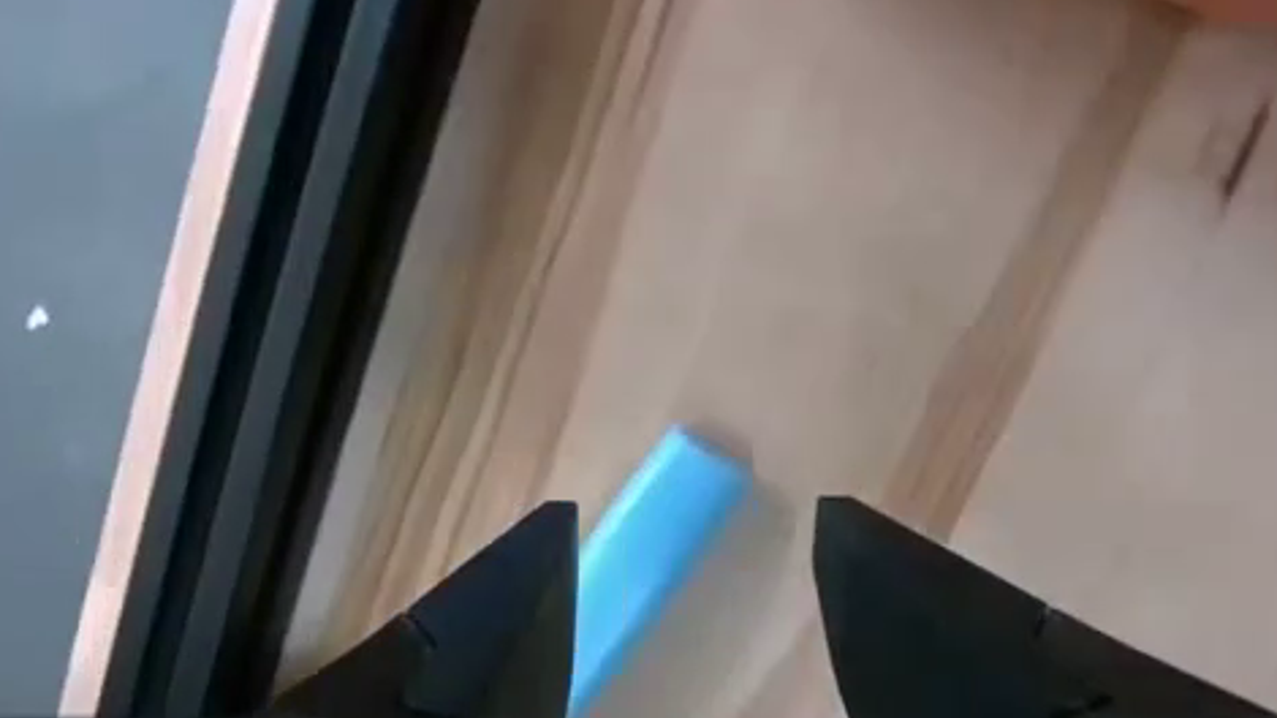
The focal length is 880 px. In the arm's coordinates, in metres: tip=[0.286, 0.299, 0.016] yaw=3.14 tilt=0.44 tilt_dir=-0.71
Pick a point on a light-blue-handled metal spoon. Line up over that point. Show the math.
Light-blue-handled metal spoon: pixel (650, 558)
Spot straight below the gripper: (738, 517)
Gap right in the picture ~ -0.012 m
Gap up in the picture ~ -0.006 m
Picture right, in the arm's axes = (cos(yaw), sin(yaw)) = (cos(3.14), sin(3.14)) = (-1.000, 0.002)
Picture up, in the arm's axes = (-sin(yaw), cos(yaw)) = (-0.002, -1.000)
Move = gap right * picture right + gap up * picture up = -0.012 * (-1.000, 0.002) + (-0.006) * (-0.002, -1.000) = (0.012, 0.006) m
Target = tip + move = (0.286, 0.299) + (0.012, 0.006) = (0.298, 0.305) m
Length of the move = sqrt(0.012**2 + 0.006**2) = 0.013 m
Already lined up (within 0.02 m)? 0.013 < 0.02, so yes
